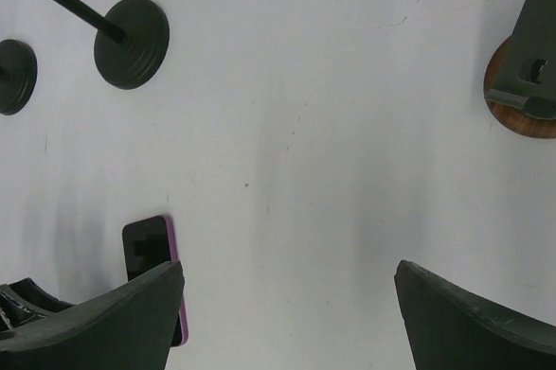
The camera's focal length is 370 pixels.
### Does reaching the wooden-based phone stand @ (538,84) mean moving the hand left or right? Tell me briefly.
For the wooden-based phone stand @ (538,84), it's right.

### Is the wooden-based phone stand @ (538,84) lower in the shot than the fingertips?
No.

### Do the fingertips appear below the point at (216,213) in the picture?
Yes.

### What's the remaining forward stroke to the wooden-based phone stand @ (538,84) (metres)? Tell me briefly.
It's 0.136 m.

